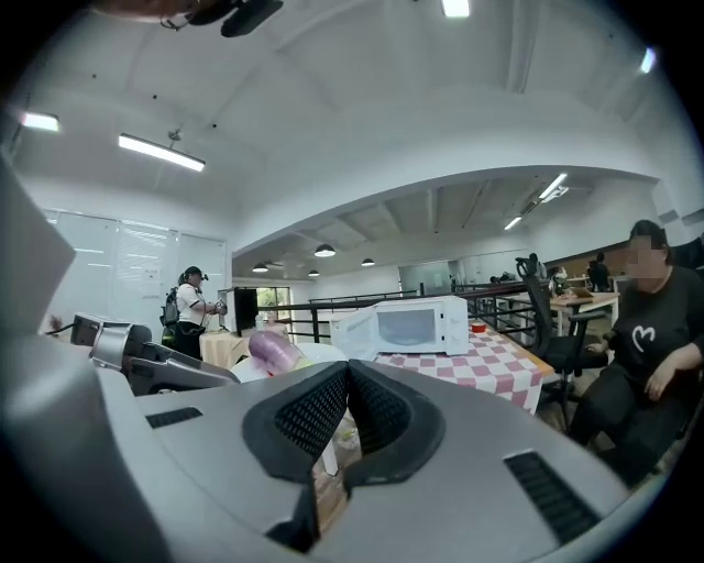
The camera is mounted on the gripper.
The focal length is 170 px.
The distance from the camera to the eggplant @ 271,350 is 0.6 feet.
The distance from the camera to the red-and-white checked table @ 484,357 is 1.8 feet.
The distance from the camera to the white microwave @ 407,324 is 2.8 feet.
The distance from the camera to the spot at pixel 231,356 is 4.1 feet.
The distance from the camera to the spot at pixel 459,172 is 4.6 feet.
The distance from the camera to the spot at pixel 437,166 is 5.0 feet.
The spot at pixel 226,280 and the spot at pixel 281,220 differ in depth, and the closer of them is the spot at pixel 281,220.
